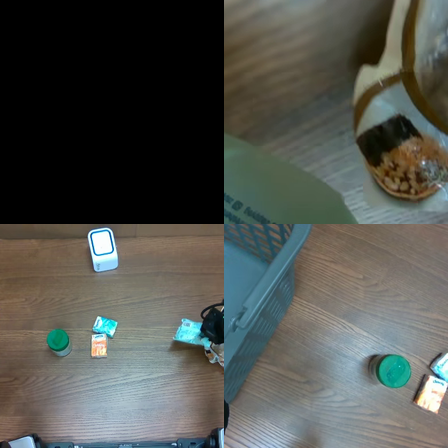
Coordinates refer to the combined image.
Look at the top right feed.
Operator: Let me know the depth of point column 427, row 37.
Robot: Approx. 15.5 cm
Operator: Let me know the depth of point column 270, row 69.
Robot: Approx. 18.0 cm
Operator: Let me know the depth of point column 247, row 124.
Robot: Approx. 19.1 cm
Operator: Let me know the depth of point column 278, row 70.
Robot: Approx. 18.0 cm
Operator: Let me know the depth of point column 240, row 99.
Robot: Approx. 18.6 cm
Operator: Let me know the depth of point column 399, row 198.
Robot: Approx. 16.0 cm
